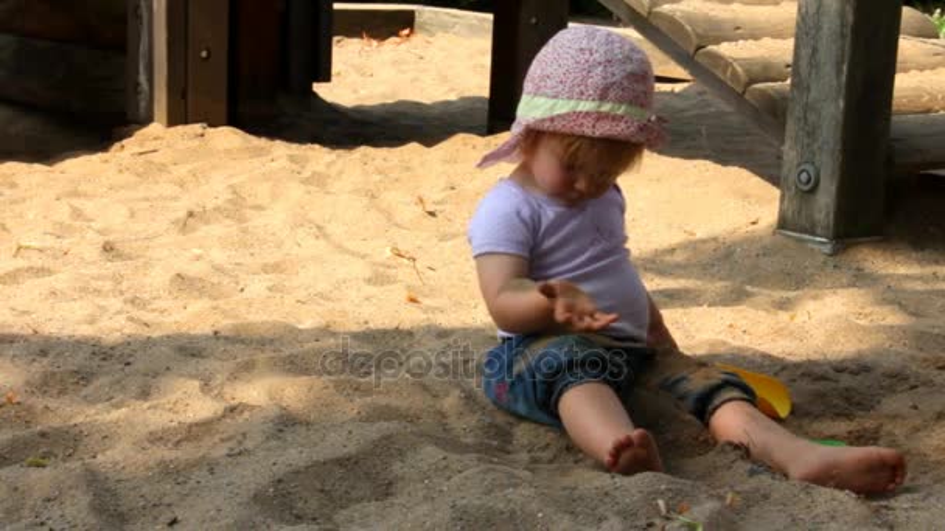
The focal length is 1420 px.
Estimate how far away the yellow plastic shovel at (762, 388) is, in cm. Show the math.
Edges: (726, 364), (783, 420)
Physical size ≈ 17.4 cm
Size in pixels = sqrt((783 - 726)^2 + (420 - 364)^2) = 80 px
Distance from the camera = focal length * physical size / size in pixels = 1420 * 17.4 / 80 = 308.8 cm
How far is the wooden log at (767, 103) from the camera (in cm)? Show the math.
Edges: (744, 95), (789, 95)
Physical size ≈ 15.4 cm
Size in pixels = 789 - 744 = 45 px
Distance from the camera = focal length * physical size / size in pixels = 1420 * 15.4 / 45 = 486.0 cm
